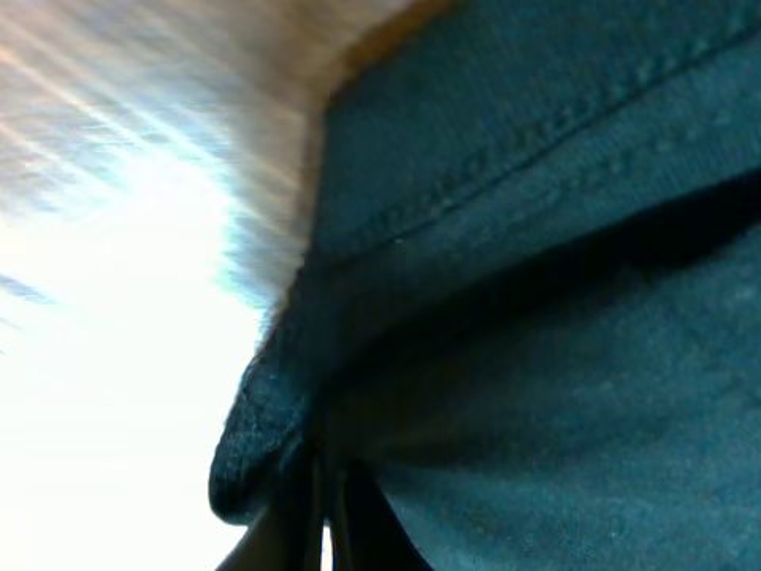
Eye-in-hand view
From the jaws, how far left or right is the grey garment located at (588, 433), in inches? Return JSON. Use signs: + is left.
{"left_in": -1.8}
